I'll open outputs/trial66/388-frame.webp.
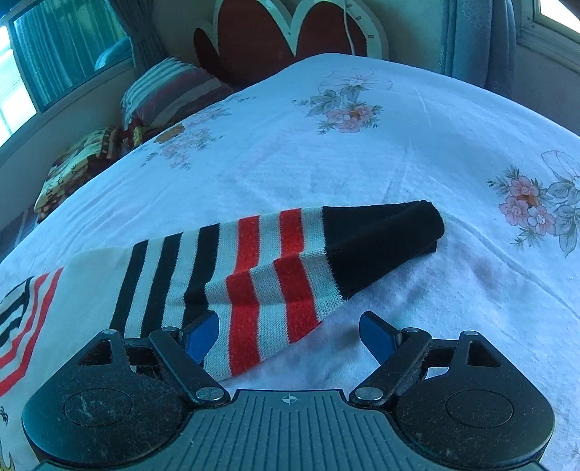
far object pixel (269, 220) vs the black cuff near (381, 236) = Pixel (269, 220).
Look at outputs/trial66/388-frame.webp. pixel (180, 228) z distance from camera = 0.242 m.
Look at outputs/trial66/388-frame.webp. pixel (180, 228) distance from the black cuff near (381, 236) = 0.181 m.
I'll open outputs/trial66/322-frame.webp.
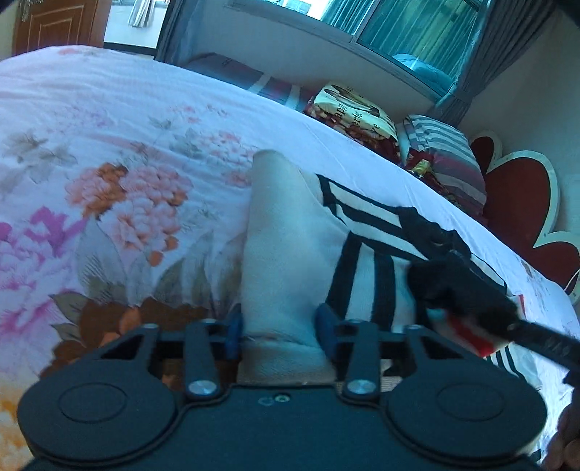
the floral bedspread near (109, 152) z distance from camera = 0.201 m.
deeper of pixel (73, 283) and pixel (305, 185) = Pixel (305, 185).
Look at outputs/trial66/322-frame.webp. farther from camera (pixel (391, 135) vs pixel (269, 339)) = Pixel (391, 135).
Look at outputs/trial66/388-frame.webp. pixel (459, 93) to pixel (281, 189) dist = 0.273 m.
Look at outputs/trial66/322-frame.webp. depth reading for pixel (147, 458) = 0.035 m.
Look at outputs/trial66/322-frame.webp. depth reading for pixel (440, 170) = 1.169 m.
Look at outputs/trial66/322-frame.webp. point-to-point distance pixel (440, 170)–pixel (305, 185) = 1.267 m.
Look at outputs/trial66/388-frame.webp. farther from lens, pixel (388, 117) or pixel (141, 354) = Pixel (388, 117).
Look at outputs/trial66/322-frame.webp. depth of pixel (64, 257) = 0.130 m.
